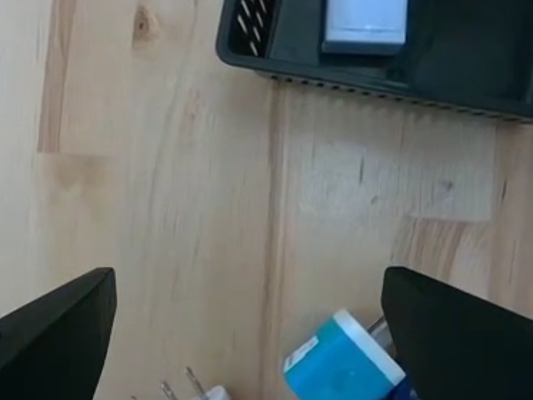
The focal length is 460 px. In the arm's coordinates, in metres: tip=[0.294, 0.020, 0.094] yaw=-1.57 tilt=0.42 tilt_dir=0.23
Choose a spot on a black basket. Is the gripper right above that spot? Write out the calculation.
Black basket: pixel (532, 49)
Going straight down, the gripper lands at: (257, 256)
Offset right in the picture ≈ 0.127 m
Offset up in the picture ≈ 0.095 m
Picture right, in the arm's axes = (cos(yaw), sin(yaw)) = (cos(-1.57), sin(-1.57)) = (0.001, -1.000)
Picture up, in the arm's axes = (-sin(yaw), cos(yaw)) = (1.000, 0.001)
Move = offset right · picture right + offset up · picture up = 0.127 · (0.001, -1.000) + 0.095 · (1.000, 0.001) = (0.095, -0.127) m
New position = tip + move = (0.294, 0.020) + (0.095, -0.127) = (0.389, -0.107) m
Distance to move = √(0.095² + (-0.127)²) = 0.159 m
Lined up (within 0.02 m)? 0.159 ≥ 0.02, so no
